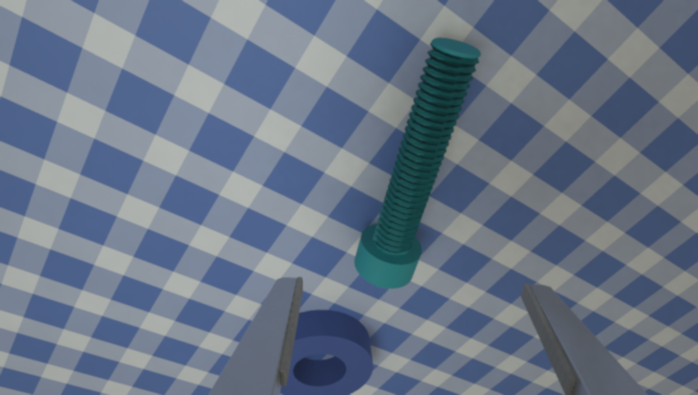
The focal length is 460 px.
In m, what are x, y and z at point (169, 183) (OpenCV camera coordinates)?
(-0.084, -0.006, 0.218)

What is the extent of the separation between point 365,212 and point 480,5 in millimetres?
108

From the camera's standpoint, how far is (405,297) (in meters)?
0.27

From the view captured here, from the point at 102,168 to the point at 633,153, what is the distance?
0.828ft

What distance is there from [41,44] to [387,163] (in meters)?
0.15

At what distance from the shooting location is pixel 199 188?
8.66 inches

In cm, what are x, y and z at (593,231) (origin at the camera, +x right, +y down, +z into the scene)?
(13.5, 1.9, 25.3)

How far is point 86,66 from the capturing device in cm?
18.4

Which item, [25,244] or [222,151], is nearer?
[222,151]

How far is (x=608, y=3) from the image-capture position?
0.18 m

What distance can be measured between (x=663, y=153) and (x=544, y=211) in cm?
6.1

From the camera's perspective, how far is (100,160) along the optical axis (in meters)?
0.21

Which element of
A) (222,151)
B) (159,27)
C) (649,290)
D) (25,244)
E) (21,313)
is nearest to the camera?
(159,27)

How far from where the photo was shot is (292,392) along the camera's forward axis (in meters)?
0.29

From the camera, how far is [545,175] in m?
0.23

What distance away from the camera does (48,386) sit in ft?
0.98

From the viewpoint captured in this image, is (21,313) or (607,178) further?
(21,313)
